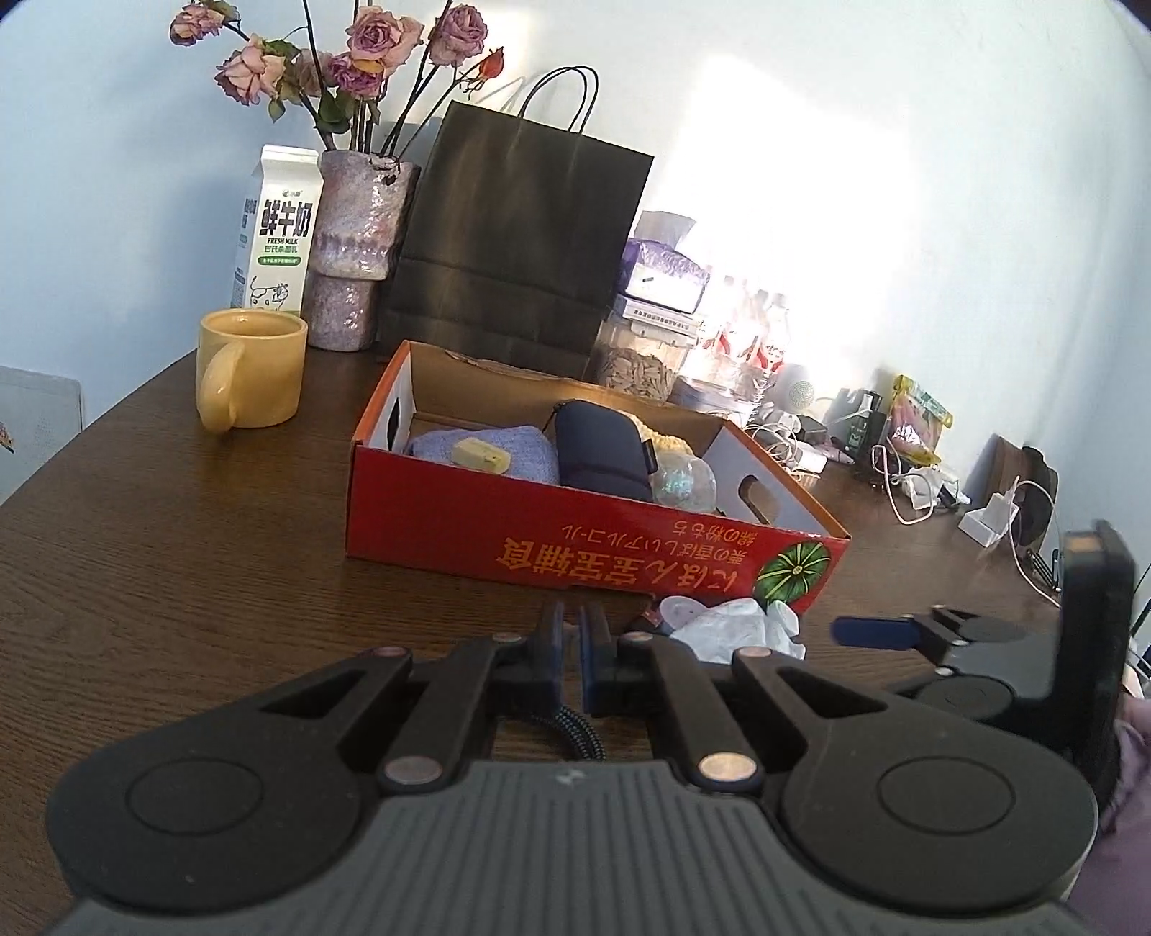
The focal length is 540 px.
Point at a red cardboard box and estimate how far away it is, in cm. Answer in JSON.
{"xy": [575, 554], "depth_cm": 30.6}
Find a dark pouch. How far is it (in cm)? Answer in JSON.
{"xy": [602, 449], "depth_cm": 36.5}
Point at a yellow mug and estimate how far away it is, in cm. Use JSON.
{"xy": [252, 367], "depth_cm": 34.8}
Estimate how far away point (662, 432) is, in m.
0.533
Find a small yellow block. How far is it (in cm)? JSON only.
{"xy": [480, 453], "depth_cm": 32.5}
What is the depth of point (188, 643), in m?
0.193
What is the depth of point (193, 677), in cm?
17.9
